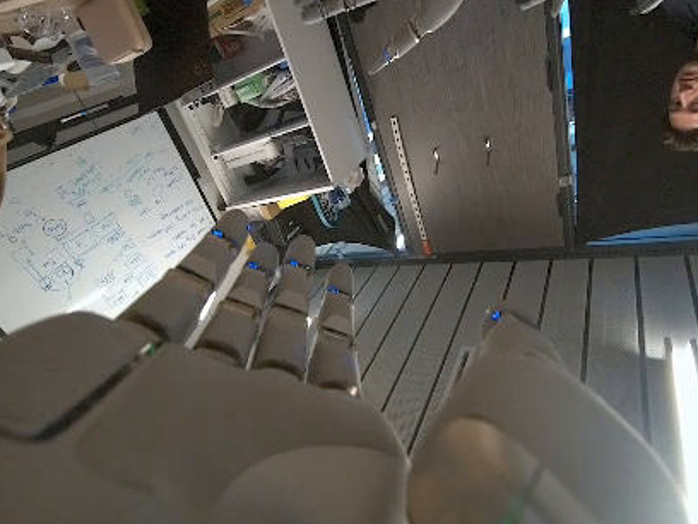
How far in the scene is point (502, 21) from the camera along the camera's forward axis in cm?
182.3

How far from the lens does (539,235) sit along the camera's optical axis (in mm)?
2301

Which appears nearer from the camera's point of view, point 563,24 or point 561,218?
point 563,24

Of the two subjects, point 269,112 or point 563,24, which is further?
point 269,112

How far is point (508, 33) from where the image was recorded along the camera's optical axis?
1838 mm

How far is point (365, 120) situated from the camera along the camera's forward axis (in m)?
2.264

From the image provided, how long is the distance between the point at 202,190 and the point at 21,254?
901 millimetres

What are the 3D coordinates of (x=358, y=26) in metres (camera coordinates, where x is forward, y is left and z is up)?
(2.077, -0.051, 1.158)

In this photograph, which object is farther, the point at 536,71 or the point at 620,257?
the point at 620,257

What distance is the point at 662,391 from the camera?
1476 mm

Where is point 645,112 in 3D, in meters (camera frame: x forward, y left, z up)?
(1.782, -1.380, 0.640)

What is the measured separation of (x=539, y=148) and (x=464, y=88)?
1.638ft

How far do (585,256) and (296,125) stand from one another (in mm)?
1823

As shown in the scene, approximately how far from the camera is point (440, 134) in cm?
219.8

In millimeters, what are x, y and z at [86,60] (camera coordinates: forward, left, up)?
(883, 595, 419)

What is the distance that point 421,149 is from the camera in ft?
7.508

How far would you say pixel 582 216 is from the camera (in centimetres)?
214.0

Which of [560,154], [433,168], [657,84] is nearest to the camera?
[657,84]

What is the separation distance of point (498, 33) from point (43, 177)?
214.6cm

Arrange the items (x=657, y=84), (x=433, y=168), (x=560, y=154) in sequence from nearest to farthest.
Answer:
1. (x=657, y=84)
2. (x=560, y=154)
3. (x=433, y=168)

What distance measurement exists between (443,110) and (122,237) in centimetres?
179.1

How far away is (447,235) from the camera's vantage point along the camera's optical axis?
253.1 cm

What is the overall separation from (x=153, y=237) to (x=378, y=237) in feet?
4.503
